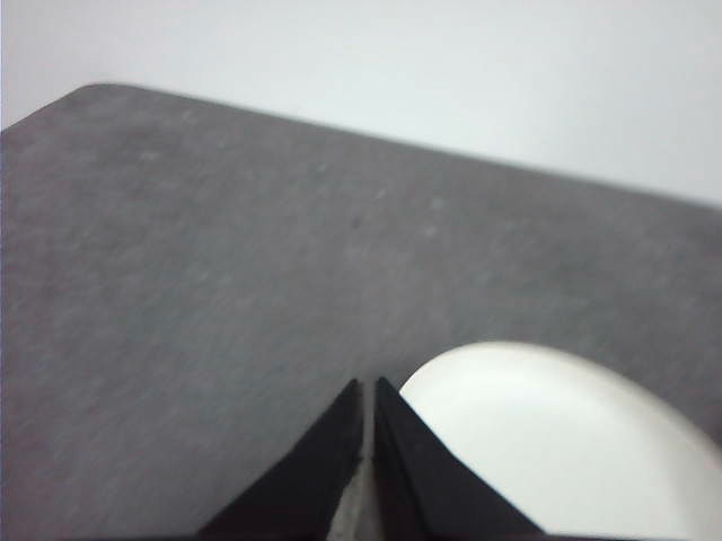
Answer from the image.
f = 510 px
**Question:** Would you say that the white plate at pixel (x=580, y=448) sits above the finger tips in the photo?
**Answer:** no

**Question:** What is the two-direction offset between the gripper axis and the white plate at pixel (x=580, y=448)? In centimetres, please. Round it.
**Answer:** 12 to the right / 13 down

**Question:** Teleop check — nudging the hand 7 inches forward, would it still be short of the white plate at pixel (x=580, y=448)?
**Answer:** no

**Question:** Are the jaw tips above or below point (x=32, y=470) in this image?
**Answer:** above

